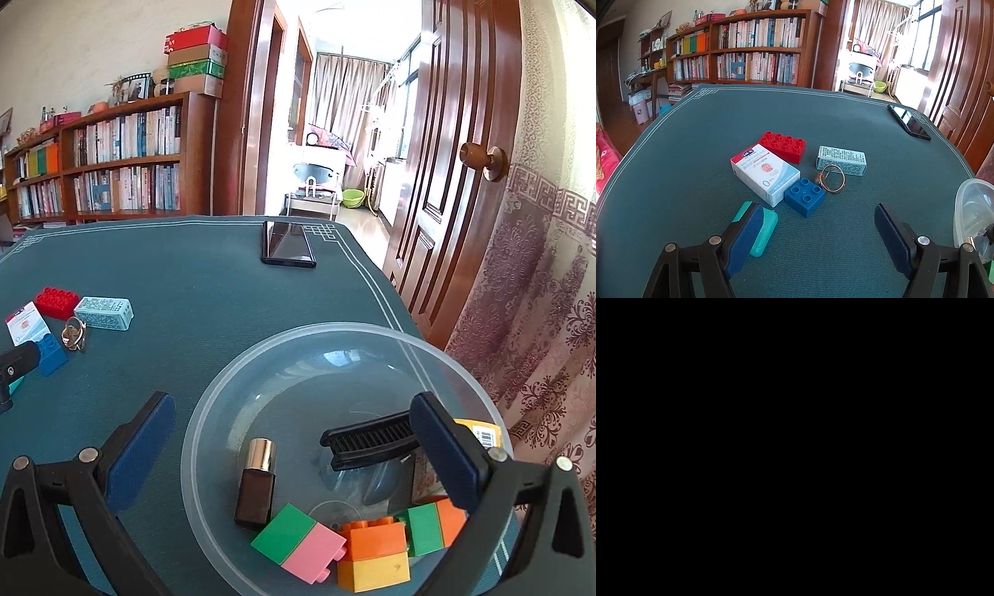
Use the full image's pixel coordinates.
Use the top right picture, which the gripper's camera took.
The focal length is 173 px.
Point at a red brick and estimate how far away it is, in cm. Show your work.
Position in the image: (783, 145)
Edge pixels: (758, 140), (803, 153)
Size in pixels = sqrt((803 - 758)^2 + (153 - 140)^2) = 47 px
Actual size ≈ 6.4 cm
Depth = focal length * actual size / size in pixels = 173 * 6.4 / 47 = 23.6 cm
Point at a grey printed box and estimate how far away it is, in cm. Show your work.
Position in the image: (841, 161)
Edge pixels: (817, 157), (866, 165)
Size in pixels = sqrt((866 - 817)^2 + (165 - 157)^2) = 50 px
Actual size ≈ 6.5 cm
Depth = focal length * actual size / size in pixels = 173 * 6.5 / 50 = 22.5 cm
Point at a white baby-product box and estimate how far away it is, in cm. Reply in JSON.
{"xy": [765, 174], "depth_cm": 17.9}
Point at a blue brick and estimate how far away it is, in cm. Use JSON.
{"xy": [804, 196], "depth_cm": 17.0}
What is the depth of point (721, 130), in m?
0.273
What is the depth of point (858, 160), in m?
0.222
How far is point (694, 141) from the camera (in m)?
0.239
